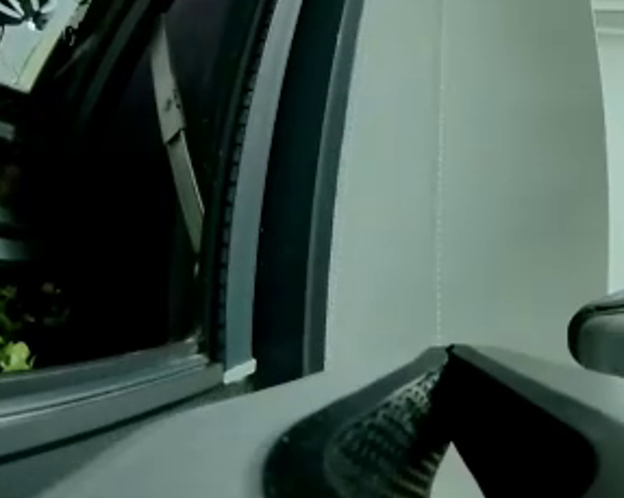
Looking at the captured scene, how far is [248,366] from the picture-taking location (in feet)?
0.875

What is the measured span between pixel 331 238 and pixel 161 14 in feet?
1.129

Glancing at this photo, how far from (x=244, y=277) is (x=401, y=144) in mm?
163

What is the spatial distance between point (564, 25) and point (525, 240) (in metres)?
0.194

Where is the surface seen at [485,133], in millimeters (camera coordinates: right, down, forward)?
(132, -90, 219)

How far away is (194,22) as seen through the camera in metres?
0.336

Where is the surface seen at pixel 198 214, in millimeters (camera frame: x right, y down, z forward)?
(-96, -27, 290)

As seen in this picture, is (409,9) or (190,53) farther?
(190,53)

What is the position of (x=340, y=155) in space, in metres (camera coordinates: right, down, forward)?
(0.022, -0.081, 0.280)

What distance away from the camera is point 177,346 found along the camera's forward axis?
0.790 ft

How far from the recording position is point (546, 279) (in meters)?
0.197

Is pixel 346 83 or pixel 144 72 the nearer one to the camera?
pixel 346 83

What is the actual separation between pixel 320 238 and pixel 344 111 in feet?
0.370

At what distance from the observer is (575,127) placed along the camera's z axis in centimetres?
17.9

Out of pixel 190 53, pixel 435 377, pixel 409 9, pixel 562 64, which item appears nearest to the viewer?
pixel 435 377

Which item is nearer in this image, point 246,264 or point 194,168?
point 246,264

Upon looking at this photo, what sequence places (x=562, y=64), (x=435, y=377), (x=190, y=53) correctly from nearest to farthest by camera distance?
(x=435, y=377), (x=562, y=64), (x=190, y=53)

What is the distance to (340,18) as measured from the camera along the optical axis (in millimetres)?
253

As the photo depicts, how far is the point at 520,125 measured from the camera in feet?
0.667

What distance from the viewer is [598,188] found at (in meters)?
0.172

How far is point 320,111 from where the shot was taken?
25.9cm

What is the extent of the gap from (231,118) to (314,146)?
6.7 centimetres

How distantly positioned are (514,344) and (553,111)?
7.35 inches
